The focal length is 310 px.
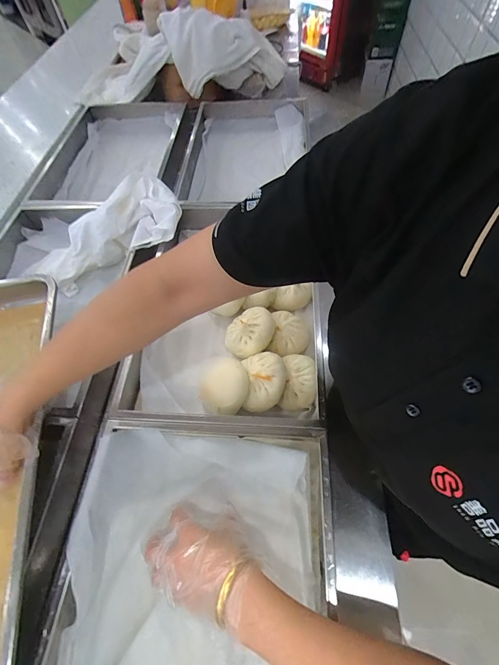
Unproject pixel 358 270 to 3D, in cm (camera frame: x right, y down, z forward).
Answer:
(8.5, -4.8, 24.3)

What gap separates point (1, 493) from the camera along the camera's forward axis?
1.244 feet

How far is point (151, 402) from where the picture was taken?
0.501 metres

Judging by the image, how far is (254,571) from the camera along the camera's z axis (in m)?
0.286

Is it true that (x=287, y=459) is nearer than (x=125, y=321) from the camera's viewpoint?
No

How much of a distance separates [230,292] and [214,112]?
0.826m

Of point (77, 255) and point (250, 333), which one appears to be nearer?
point (250, 333)

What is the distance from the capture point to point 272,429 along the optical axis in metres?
0.414

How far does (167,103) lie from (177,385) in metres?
0.855

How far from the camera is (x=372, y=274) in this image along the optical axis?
0.233 meters

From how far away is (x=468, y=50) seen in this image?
1.669 metres

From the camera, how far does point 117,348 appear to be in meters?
0.333

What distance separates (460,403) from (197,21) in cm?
122.1

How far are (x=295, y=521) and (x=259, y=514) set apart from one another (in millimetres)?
49

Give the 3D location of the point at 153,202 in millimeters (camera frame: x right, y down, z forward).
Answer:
(-194, -262, 632)

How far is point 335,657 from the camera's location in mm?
245

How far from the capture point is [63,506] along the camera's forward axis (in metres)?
0.417

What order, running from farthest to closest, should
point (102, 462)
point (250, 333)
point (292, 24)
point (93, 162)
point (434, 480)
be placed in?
point (292, 24)
point (93, 162)
point (250, 333)
point (102, 462)
point (434, 480)

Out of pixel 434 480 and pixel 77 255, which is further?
pixel 77 255

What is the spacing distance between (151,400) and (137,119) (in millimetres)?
852

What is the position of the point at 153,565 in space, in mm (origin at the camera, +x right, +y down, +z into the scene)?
(-106, 258, 348)

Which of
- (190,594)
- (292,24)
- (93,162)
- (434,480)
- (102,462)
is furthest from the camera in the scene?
(292,24)

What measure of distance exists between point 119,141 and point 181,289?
85.2 centimetres
